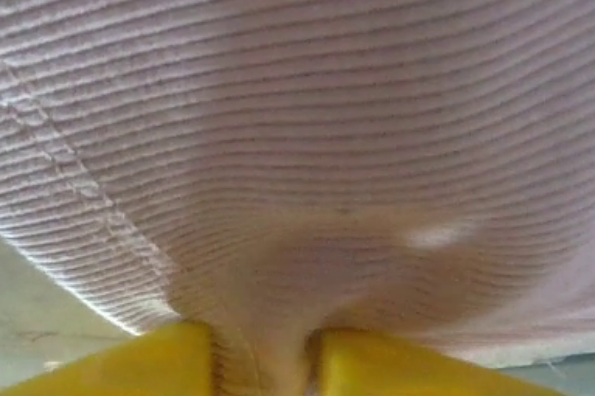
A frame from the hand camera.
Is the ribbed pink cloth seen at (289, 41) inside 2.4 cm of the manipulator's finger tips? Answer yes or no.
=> no
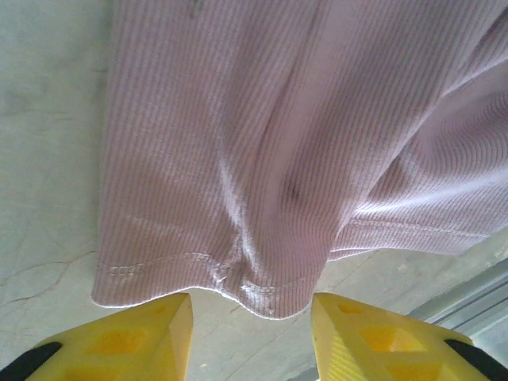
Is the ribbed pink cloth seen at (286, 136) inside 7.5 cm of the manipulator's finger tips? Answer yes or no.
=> yes
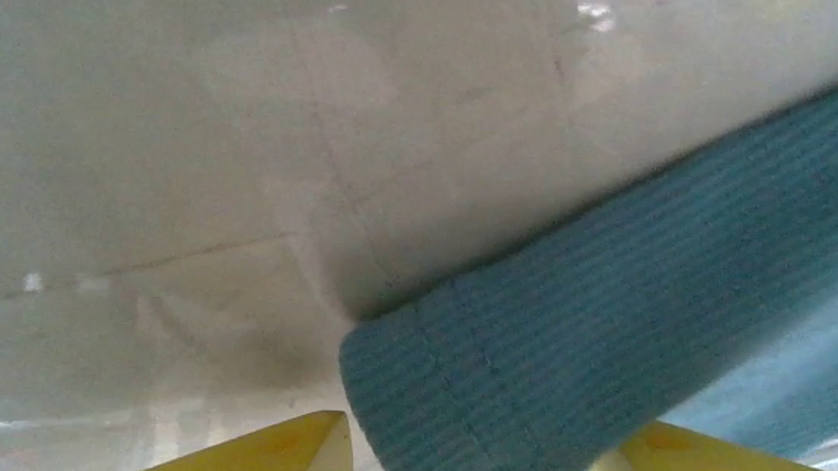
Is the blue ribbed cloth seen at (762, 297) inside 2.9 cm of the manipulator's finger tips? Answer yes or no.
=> no
